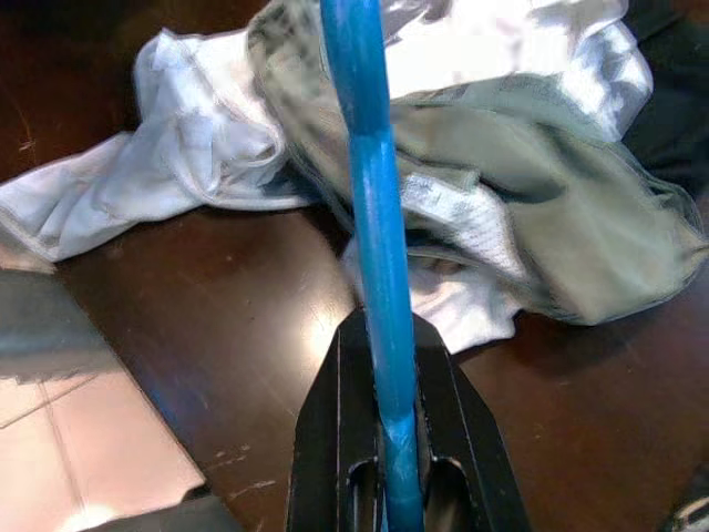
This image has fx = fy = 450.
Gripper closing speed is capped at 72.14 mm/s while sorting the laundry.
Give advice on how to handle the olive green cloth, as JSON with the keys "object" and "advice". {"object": "olive green cloth", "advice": "Pinch a raised fold and lift slowly, so that the white cloth tangled with it isn't dragged along."}
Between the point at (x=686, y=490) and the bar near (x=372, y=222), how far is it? 22.0 centimetres
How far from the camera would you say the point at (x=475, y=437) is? 6.8 centimetres
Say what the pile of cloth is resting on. a dark brown, shiny surface
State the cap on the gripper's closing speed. 72.14 mm/s
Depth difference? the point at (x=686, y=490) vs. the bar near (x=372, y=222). 13.2 centimetres
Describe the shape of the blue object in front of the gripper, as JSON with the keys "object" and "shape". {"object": "blue object", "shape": "long, thin and rounded, with a slight bend"}
